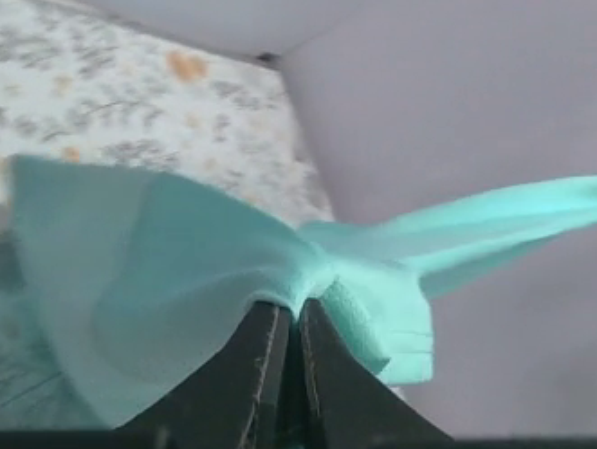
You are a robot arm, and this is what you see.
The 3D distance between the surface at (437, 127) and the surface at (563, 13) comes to 20.3cm.
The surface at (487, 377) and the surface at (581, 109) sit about 36.1cm from each other.
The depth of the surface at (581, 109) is 85.3cm.
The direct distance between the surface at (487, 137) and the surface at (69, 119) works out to 54.5cm.
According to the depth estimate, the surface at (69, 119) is 55.9cm from the camera.
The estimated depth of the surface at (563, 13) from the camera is 85.1cm.
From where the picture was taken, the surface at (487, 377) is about 92.8cm away.
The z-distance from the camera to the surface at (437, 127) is 92.5cm.
